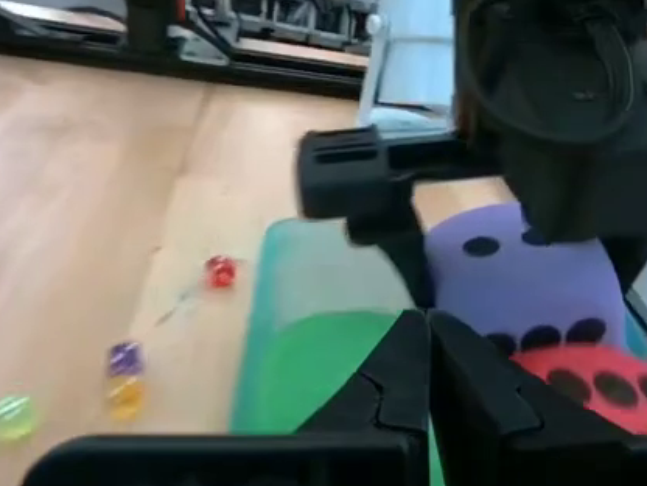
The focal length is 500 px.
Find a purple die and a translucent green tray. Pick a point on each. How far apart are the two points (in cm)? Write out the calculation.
Purple die: at (532, 293), depth ≈ 20.6 cm
Translucent green tray: at (311, 306), depth ≈ 30.8 cm
Gap in the image plane ≈ 10.5 cm
Depth gap = 30.8 - 20.6 = 10.2 cm
Distance = sqrt(gap in the image plane^2 + depth gap^2) = sqrt(10.5^2 + 10.2^2) = 14.6 cm
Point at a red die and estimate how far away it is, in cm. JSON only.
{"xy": [221, 265], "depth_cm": 31.5}
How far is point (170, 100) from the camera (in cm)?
50.2
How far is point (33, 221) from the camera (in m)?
0.32
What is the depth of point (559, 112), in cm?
13.6
